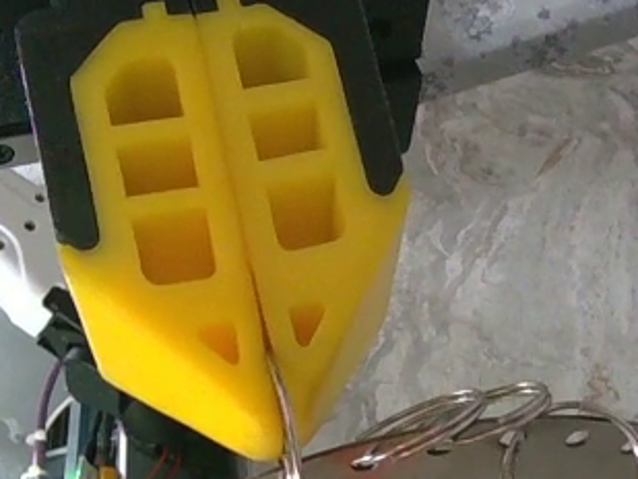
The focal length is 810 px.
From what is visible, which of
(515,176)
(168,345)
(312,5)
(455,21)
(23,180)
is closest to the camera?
(168,345)

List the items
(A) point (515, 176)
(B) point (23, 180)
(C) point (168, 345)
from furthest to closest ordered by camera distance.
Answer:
(A) point (515, 176) → (B) point (23, 180) → (C) point (168, 345)

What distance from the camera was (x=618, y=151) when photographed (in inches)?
23.61

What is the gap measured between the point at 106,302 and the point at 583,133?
22.59 inches

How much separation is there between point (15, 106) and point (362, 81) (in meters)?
0.071

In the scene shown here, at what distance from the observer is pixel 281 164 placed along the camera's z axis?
0.115 metres

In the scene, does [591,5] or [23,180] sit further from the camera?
[591,5]

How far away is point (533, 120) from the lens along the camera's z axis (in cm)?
65.0

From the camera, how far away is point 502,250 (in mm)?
563

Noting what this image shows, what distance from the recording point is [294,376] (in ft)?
0.352

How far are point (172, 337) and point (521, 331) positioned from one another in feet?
1.423

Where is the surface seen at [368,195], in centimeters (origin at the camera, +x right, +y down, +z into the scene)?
(0.7, -0.6, 11.7)

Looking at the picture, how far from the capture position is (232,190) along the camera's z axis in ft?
0.372

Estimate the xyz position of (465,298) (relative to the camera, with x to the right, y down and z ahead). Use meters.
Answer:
(0.098, 0.040, 0.542)

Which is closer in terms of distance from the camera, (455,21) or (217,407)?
(217,407)

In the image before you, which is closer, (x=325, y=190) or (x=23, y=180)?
(x=325, y=190)

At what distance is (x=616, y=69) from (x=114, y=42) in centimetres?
62.3

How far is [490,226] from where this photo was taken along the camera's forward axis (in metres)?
0.582

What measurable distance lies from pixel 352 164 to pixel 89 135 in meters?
0.037

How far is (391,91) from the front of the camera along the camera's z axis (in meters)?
0.176

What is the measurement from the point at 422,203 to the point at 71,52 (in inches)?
20.19

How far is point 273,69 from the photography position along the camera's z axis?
0.416 feet

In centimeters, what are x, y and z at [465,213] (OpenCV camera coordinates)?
(10.8, -1.9, 59.7)
